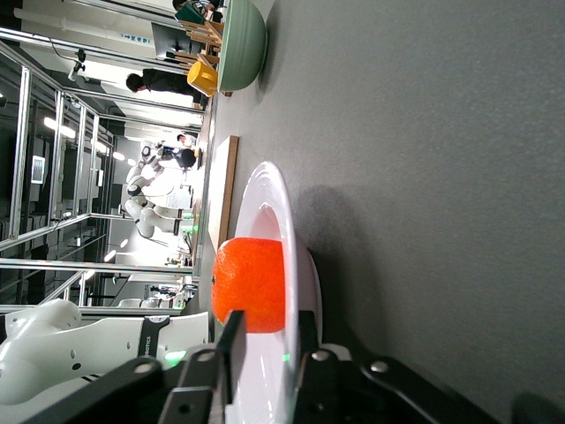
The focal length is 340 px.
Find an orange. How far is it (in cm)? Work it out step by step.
Location: (249, 285)
Edges: (248, 238), (248, 332)
Span in the image = 332 - 238 = 94 px
Physical span ≈ 5.6 cm
Depth = focal length × physical span / span in the image = 340 × 5.6 / 94 = 20.3 cm
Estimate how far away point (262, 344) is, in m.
0.276
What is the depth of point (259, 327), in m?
0.195
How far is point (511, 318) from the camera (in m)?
0.092
